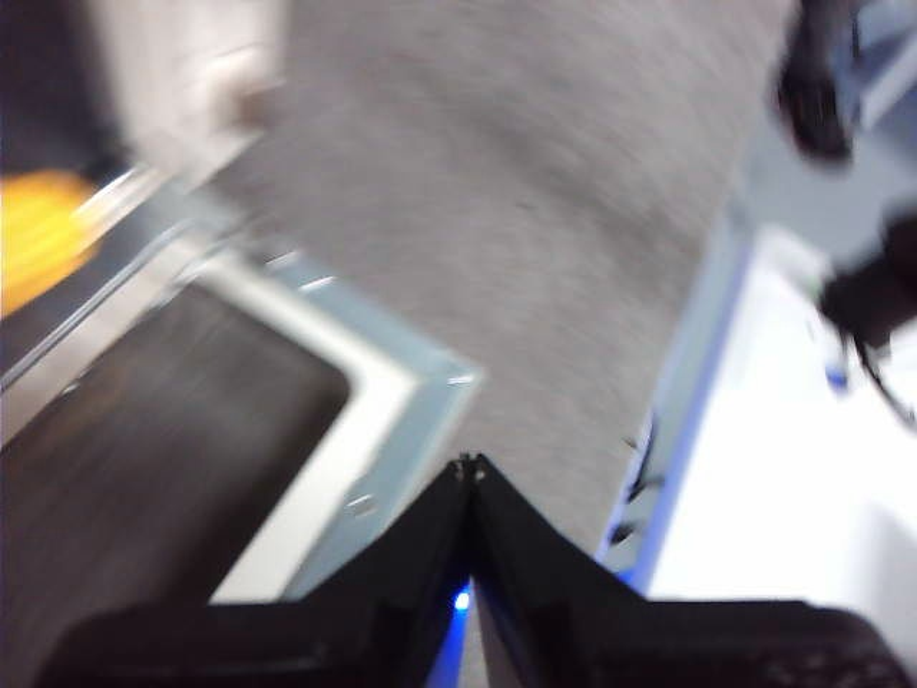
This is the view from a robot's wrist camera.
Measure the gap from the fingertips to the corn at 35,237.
It measures 6.4 inches.

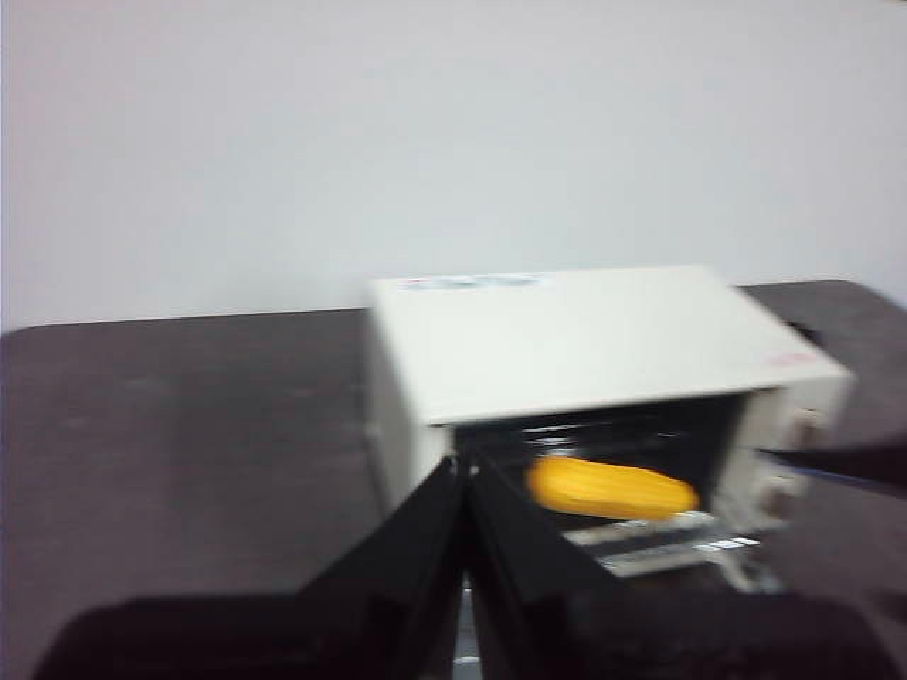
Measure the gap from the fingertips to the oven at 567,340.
It measures 15.8 inches.

